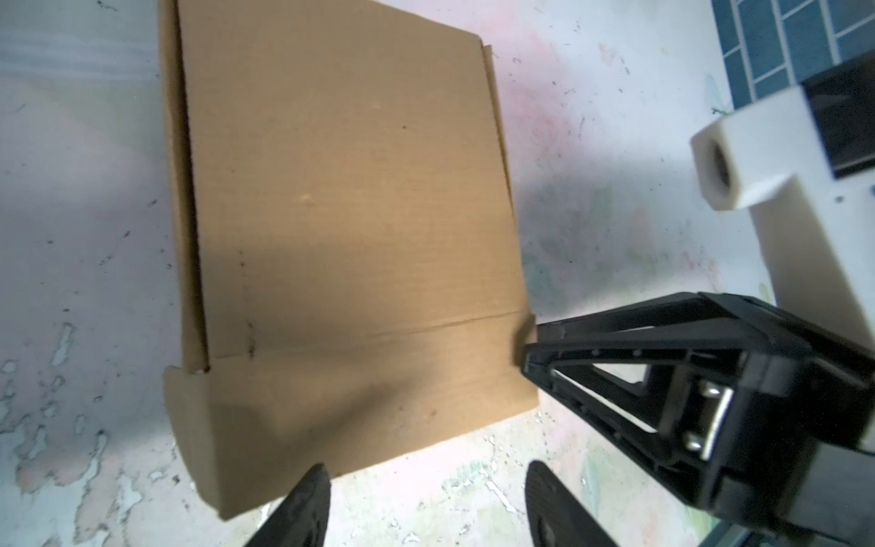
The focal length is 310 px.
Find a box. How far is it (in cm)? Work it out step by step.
Pixel: (357, 317)
Opposite edges: (177, 259), (519, 255)
Span in pixels = √((519 - 177)² + (259 - 255)²) = 342 px
True span ≈ 14.9 cm
Distance = focal length · true span / span in pixels = 310 · 14.9 / 342 = 13.5 cm
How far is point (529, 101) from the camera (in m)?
0.27
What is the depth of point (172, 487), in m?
0.14
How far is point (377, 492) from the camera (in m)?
0.18
